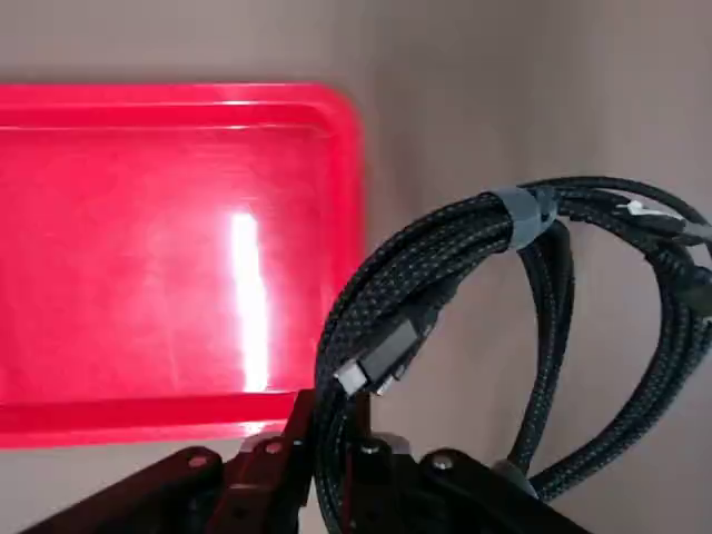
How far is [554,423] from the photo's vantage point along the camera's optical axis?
0.388 meters

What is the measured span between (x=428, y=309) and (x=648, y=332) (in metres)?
0.339

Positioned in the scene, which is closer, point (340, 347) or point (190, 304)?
point (340, 347)

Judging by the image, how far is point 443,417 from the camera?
379 mm

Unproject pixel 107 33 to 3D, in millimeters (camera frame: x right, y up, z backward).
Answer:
(-174, 166, -296)

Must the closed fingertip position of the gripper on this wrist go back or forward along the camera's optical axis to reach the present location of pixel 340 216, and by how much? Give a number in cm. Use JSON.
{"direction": "forward", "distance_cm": 17.3}

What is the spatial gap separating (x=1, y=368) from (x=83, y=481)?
0.118 meters

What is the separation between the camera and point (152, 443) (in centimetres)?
36.8

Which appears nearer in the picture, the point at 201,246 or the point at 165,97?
the point at 165,97

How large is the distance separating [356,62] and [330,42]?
0.88 inches

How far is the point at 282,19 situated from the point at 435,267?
0.851ft

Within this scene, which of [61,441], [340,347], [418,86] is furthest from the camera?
[61,441]

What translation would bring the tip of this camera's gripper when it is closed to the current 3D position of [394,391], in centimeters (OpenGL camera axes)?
(4.0, -5.1, -21.5)

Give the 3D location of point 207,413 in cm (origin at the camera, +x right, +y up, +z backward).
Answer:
(-12.3, -11.4, -35.1)

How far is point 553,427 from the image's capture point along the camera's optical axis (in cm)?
38.9

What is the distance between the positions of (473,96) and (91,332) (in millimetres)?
350

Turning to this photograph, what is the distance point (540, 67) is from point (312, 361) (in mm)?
289

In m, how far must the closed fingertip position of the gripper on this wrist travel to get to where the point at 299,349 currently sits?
0.207

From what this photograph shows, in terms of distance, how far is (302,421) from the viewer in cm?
12.5

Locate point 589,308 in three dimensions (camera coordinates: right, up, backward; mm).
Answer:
(197, -30, -365)

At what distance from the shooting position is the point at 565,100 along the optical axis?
1.068 ft

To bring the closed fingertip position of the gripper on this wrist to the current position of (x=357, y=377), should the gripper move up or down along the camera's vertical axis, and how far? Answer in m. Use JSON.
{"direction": "up", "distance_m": 0.020}

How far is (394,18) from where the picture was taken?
1.001 feet

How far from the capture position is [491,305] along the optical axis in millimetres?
358

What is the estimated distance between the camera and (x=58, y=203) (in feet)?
1.048

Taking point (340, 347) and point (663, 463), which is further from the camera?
point (663, 463)

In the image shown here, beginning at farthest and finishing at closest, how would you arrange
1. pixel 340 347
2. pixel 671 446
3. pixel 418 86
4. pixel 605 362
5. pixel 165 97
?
pixel 671 446
pixel 605 362
pixel 418 86
pixel 165 97
pixel 340 347
